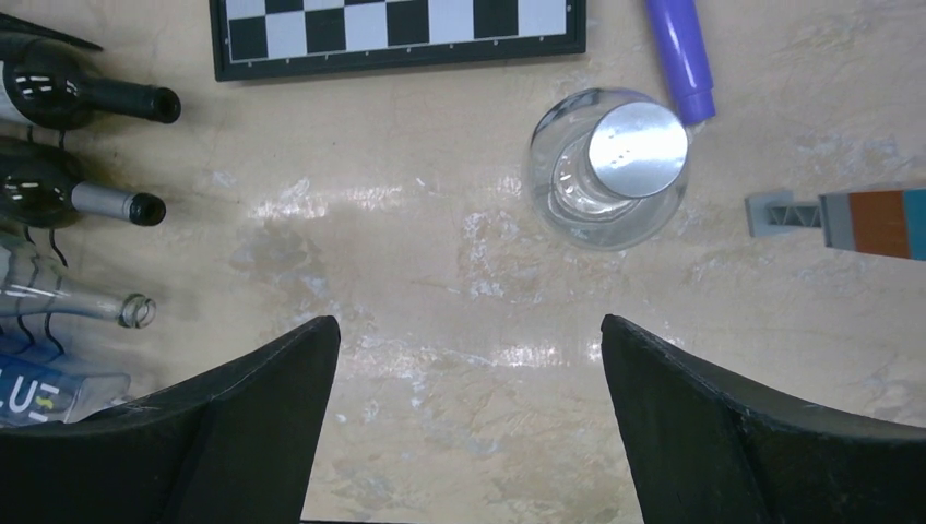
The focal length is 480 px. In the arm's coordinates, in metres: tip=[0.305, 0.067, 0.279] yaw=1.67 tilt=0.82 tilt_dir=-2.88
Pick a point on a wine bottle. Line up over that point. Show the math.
Wine bottle: at (46, 190)
Where the gripper would land: (522, 295)
Gap right in the picture ~ -0.398 m
Gap up in the picture ~ 0.091 m
Picture right, in the arm's axes = (cos(yaw), sin(yaw)) = (cos(1.67), sin(1.67)) = (-0.099, 0.995)
Picture up, in the arm's axes = (-sin(yaw), cos(yaw)) = (-0.995, -0.099)
Move = gap right * picture right + gap up * picture up = -0.398 * (-0.099, 0.995) + 0.091 * (-0.995, -0.099) = (-0.051, -0.405) m
Goal = tip + move = (0.305, 0.067) + (-0.051, -0.405) = (0.254, -0.338) m
Distance to move = sqrt((-0.051)**2 + (-0.405)**2) = 0.408 m
Lined up to begin with (within 0.02 m)? 0.408 >= 0.02, so no
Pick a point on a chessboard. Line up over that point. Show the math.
Chessboard: at (277, 37)
Where the gripper would land: (522, 295)
Gap right in the picture ~ -0.203 m
Gap up in the picture ~ 0.220 m
Picture right, in the arm's axes = (cos(yaw), sin(yaw)) = (cos(1.67), sin(1.67)) = (-0.099, 0.995)
Picture up, in the arm's axes = (-sin(yaw), cos(yaw)) = (-0.995, -0.099)
Move = gap right * picture right + gap up * picture up = -0.203 * (-0.099, 0.995) + 0.220 * (-0.995, -0.099) = (-0.199, -0.224) m
Goal = tip + move = (0.305, 0.067) + (-0.199, -0.224) = (0.106, -0.157) m
Distance to move = sqrt((-0.199)**2 + (-0.224)**2) = 0.300 m
Lined up to begin with (within 0.02 m)? 0.300 >= 0.02, so no
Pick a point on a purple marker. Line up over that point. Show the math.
Purple marker: at (689, 44)
Where the gripper would land: (522, 295)
Gap right in the picture ~ 0.124 m
Gap up in the picture ~ 0.187 m
Picture right, in the arm's axes = (cos(yaw), sin(yaw)) = (cos(1.67), sin(1.67)) = (-0.099, 0.995)
Picture up, in the arm's axes = (-sin(yaw), cos(yaw)) = (-0.995, -0.099)
Move = gap right * picture right + gap up * picture up = 0.124 * (-0.099, 0.995) + 0.187 * (-0.995, -0.099) = (-0.198, 0.105) m
Goal = tip + move = (0.305, 0.067) + (-0.198, 0.105) = (0.107, 0.172) m
Distance to move = sqrt((-0.198)**2 + 0.105**2) = 0.224 m
Lined up to begin with (within 0.02 m)? 0.224 >= 0.02, so no
